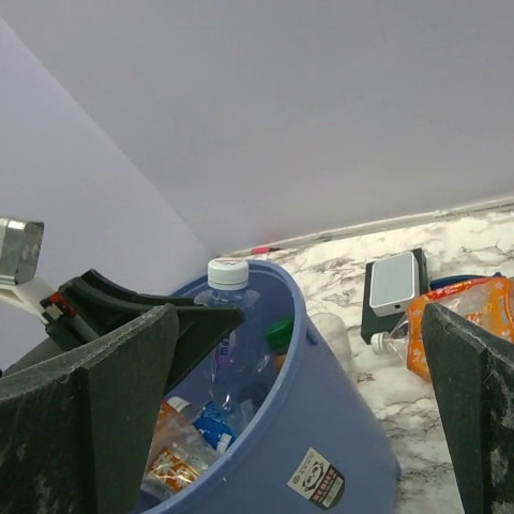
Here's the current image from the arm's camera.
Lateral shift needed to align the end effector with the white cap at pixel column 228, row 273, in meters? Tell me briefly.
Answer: Approximately 0.062 m left.
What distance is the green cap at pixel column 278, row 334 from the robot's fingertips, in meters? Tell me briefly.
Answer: 0.257 m, roughly.
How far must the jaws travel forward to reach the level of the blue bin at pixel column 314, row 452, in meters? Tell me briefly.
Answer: Around 0.009 m forward.
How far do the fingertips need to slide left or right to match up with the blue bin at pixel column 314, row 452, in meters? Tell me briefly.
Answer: My estimate is 0.006 m right.
